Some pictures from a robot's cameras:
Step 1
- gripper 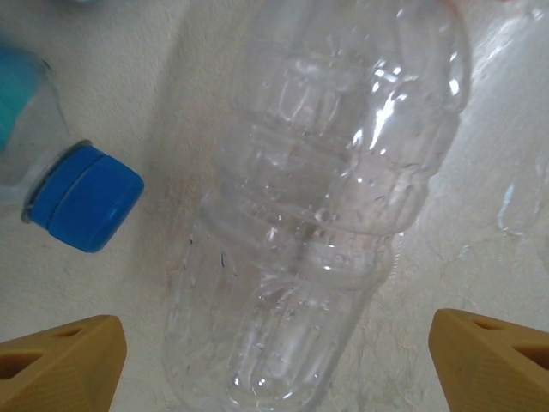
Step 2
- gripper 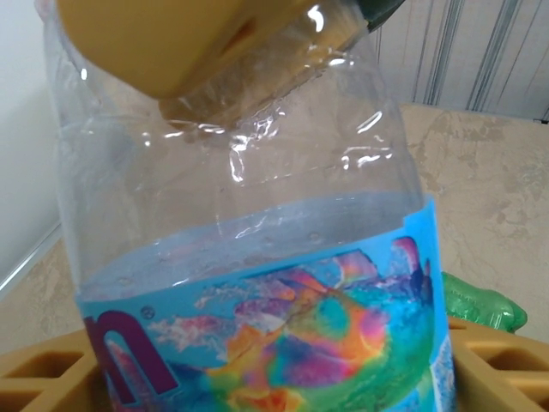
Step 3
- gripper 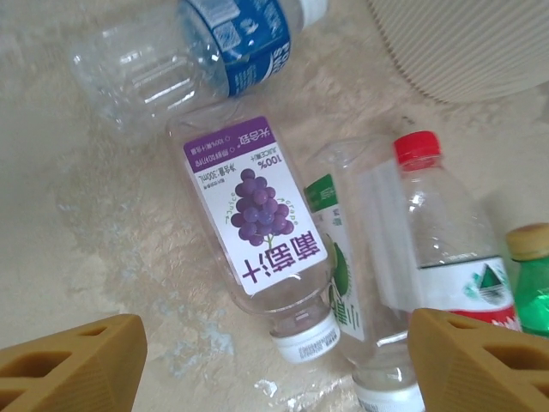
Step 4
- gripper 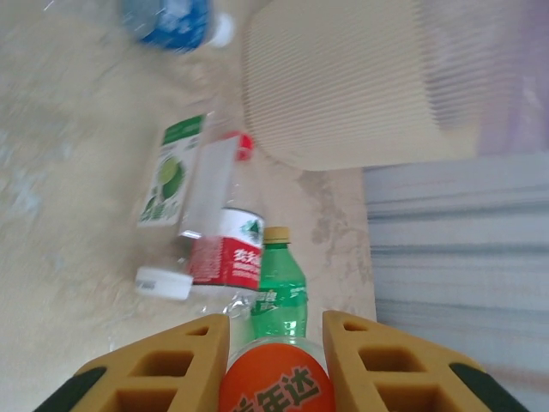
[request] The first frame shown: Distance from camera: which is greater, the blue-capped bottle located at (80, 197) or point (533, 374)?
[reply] the blue-capped bottle located at (80, 197)
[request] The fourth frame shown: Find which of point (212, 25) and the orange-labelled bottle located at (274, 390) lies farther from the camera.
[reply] point (212, 25)
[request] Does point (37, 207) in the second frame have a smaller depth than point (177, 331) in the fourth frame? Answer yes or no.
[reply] no
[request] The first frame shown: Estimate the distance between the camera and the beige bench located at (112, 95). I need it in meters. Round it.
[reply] 0.12 metres
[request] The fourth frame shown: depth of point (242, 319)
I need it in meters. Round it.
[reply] 0.36 metres
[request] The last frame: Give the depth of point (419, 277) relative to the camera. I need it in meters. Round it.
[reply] 0.68 metres
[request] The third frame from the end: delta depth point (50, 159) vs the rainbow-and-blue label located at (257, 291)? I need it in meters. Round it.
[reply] 0.53 metres
